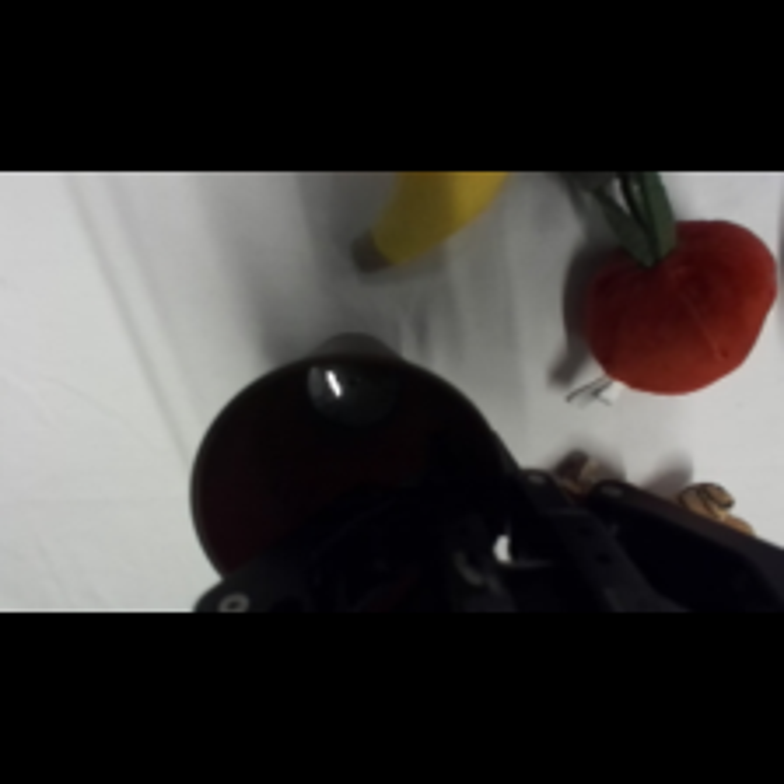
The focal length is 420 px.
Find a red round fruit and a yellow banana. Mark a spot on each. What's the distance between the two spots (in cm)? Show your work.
Red round fruit: pixel (680, 323), depth: about 17.9 cm
Yellow banana: pixel (425, 208), depth: about 18.2 cm
Gap in the image plane: about 11.9 cm
Depth gap = 18.2 - 17.9 = 0.3 cm
Distance = sqrt(gap in the image plane^2 + depth gap^2) = sqrt(11.9^2 + 0.3^2) = 11.9 cm
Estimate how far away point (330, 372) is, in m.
0.224
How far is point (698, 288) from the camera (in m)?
0.177
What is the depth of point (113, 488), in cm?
25.4
